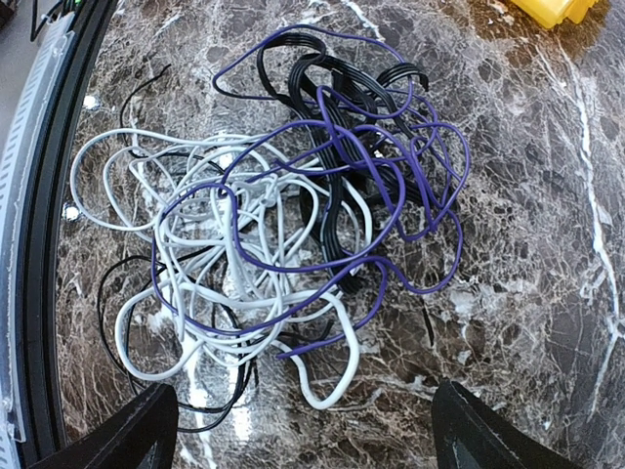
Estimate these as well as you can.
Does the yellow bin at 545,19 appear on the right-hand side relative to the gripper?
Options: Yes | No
Yes
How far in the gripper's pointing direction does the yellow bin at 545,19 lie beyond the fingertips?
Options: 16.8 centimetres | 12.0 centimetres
12.0 centimetres
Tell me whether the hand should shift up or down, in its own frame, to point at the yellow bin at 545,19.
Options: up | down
up
